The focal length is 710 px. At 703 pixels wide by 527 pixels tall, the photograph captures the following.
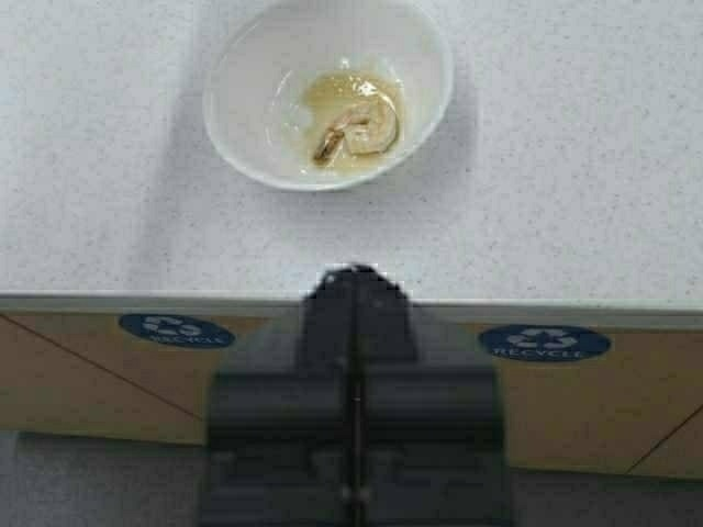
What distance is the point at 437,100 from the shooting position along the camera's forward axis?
16.01 inches

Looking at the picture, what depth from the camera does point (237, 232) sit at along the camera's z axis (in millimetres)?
433

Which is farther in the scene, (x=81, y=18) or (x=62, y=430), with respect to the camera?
(x=62, y=430)

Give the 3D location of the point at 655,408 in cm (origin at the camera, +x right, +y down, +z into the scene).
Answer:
(25.5, 15.3, 65.6)

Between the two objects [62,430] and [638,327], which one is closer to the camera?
[638,327]

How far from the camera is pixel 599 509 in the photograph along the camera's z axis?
1.12 meters

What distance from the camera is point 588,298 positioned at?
385 mm

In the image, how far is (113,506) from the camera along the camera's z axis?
4.080ft

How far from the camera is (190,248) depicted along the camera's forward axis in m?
0.43

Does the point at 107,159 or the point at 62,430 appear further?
the point at 62,430

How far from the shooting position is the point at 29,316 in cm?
56.7

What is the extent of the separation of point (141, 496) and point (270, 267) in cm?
99.5

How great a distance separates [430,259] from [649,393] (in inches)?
12.19

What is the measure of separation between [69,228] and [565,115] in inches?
12.61

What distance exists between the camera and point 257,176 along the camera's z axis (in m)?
0.40

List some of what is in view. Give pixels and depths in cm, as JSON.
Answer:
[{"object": "white bowl", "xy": [247, 121], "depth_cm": 43.8}]

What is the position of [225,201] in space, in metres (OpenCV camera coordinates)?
(-0.098, -0.028, 0.441)

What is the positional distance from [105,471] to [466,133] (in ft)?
3.66
